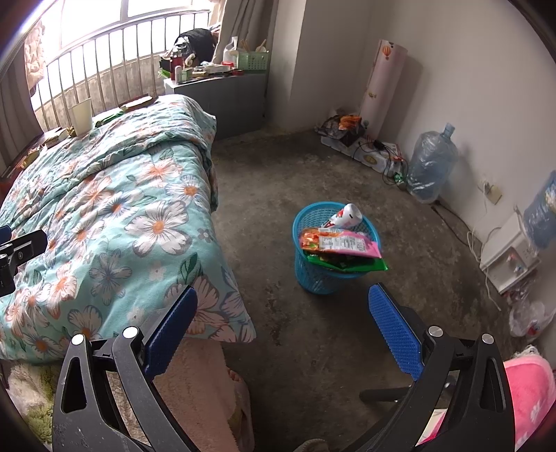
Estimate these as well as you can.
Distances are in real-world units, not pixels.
> how far apart the spot at 226,218 and the spot at 383,203
Tell me briefly.
roughly 770 millimetres
> How much distance separates the camera from the spot at 158,289? Tell me briefly.
About 153 millimetres from the camera.
> Report the depth value at the spot at 383,203. Answer in a sentence.
It's roughly 1015 millimetres from the lens.
> Kindly provide the distance between the spot at 125,281 and the spot at 197,240. Tell me briefly.
Straight line: 82 millimetres.
> I'd like to know which is nearer the camera: the spot at 437,263 or the spot at 125,281. Answer in a sentence.
I'd say the spot at 125,281.
